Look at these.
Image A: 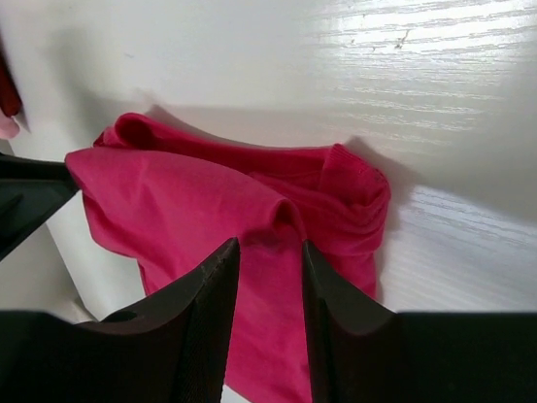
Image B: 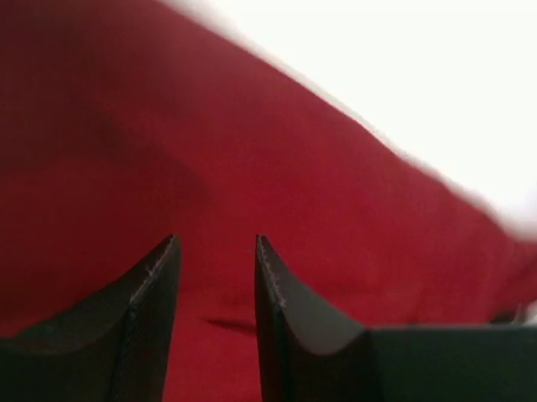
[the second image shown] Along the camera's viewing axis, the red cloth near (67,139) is 14 cm out.
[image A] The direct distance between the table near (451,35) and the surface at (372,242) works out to 9 cm.
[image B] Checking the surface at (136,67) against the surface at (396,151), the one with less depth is the surface at (136,67).
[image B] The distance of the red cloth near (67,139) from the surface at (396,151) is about 18 cm.
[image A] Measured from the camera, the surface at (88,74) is 32 cm away.
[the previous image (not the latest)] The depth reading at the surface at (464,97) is 12 cm.
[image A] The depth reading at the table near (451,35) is 12 cm.
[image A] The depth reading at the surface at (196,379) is 8 cm.
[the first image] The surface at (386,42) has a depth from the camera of 13 cm.
